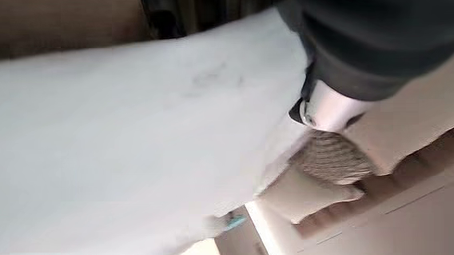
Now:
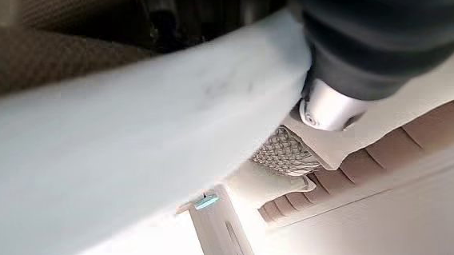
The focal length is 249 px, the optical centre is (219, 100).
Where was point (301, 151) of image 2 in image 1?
[355, 158]
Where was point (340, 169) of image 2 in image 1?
[388, 175]
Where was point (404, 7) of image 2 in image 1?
on the gripper
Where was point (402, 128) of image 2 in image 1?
[448, 130]
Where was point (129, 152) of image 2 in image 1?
out of view
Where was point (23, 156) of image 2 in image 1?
out of view
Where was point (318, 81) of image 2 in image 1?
on the gripper
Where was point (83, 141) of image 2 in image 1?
out of view
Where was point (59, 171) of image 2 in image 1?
out of view
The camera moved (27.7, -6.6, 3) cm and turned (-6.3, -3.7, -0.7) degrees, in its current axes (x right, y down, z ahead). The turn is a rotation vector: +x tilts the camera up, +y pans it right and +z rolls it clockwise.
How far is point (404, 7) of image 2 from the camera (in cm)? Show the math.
Same point in image 1: it moves with the camera, so can't triangulate
Depth ≈ 5.7 cm
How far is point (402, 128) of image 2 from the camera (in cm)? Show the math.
Same point in image 1: (448, 130)
Lens distortion: small
Corrected for the turn = (448, 130) rotated by (6.3, 3.7, 0.7) degrees = (477, 107)
Parallax in x = 477 − 402 = 75 px
Pixels from centre = 477 − 219 = 258 px
Depth = (focal length × move right − pixels from centre × move ahead) / parallax = (249 × 27.7 − 258 × 3) / 75 = (6897.3 − 774) / 75 = 6123.3 / 75 = 81.6 cm
